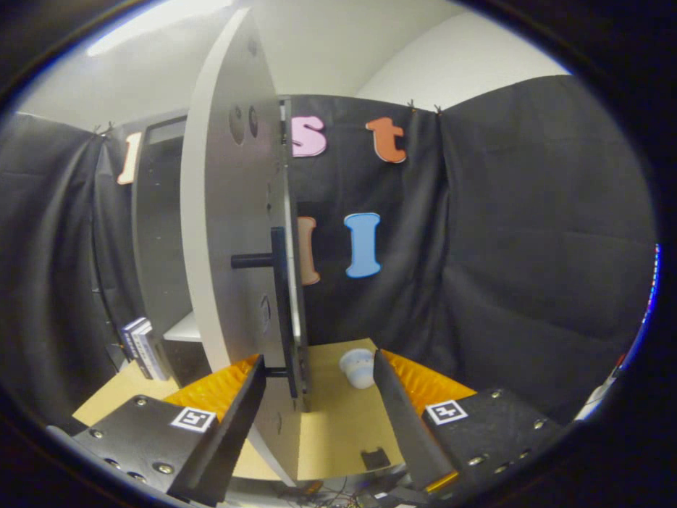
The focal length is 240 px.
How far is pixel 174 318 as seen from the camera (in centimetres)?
51.6

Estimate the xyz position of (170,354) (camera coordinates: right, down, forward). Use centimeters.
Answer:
(-43.4, 29.7, 45.1)

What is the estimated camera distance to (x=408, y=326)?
1111 millimetres

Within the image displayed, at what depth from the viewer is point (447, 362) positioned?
1013mm

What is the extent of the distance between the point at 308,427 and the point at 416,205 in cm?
104.4

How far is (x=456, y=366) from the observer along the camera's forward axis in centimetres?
95.1

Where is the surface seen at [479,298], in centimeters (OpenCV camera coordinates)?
(61.2, 20.7, 87.6)

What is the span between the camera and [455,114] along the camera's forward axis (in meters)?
0.861

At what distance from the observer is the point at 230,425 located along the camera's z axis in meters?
0.061

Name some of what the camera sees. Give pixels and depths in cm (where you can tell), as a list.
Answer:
- cabinet door [224,212]
- small dark notch [375,457]
- white shelf [183,329]: 50.1 cm
- wooden tabletop [341,422]: 48.5 cm

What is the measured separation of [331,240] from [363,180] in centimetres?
33.1

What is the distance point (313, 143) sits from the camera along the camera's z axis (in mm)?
890

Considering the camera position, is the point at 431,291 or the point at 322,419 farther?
the point at 431,291

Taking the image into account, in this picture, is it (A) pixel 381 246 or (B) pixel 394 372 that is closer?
(B) pixel 394 372

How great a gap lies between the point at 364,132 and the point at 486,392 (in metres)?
1.113

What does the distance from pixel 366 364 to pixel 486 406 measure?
0.710 m

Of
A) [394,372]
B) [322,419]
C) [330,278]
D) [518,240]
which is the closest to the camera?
[394,372]

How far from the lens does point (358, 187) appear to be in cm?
96.1
